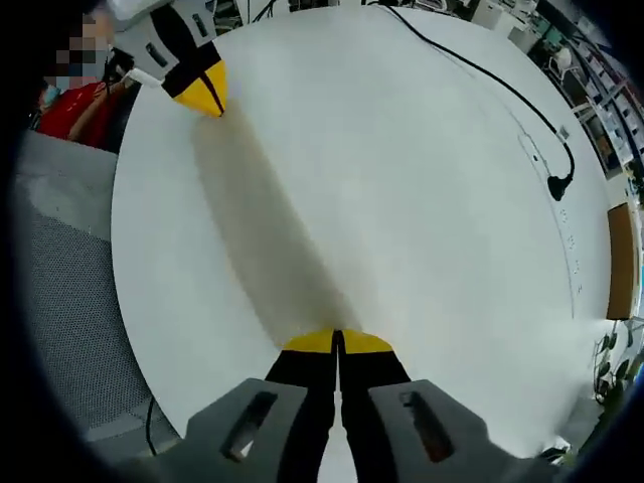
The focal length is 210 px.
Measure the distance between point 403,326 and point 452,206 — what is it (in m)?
0.112

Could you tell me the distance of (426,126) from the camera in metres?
0.186

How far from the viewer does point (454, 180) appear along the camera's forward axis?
6.84 inches

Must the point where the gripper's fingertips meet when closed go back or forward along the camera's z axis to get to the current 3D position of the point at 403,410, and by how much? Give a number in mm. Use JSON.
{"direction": "back", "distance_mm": 84}

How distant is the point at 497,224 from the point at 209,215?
0.899 ft

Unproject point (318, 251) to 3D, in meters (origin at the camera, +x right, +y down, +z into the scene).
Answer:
(-0.011, 0.012, 0.162)

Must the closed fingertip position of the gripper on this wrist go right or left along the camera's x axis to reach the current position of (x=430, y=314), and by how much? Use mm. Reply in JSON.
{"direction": "right", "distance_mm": 67}

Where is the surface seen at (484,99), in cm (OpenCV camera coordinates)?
(22.1, -20.0, 20.3)

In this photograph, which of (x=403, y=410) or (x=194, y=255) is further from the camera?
(x=194, y=255)

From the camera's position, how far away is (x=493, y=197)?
0.561ft

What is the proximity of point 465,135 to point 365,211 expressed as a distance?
15.5cm

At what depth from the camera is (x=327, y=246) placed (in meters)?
0.162

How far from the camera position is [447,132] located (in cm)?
18.5

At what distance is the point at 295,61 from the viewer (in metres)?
0.209

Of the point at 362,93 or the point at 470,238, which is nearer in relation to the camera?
the point at 470,238

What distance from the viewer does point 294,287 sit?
156mm

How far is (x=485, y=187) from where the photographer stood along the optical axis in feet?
0.567

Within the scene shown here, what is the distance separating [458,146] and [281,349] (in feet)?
0.835

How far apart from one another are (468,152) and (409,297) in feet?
0.535

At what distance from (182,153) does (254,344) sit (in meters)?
0.212

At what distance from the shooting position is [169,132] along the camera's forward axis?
0.191m

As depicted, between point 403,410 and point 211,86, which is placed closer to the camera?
point 403,410

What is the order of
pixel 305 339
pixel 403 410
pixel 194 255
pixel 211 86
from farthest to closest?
pixel 194 255 → pixel 211 86 → pixel 305 339 → pixel 403 410

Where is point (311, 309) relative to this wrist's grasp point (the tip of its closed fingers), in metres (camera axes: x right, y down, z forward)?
(-0.028, 0.000, 0.025)

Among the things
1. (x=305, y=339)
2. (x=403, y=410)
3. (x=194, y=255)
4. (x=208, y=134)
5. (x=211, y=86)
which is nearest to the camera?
(x=403, y=410)

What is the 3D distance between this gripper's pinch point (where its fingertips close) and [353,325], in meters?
0.026

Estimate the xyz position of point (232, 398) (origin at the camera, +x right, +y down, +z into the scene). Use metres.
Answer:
(-0.030, 0.050, 0.045)
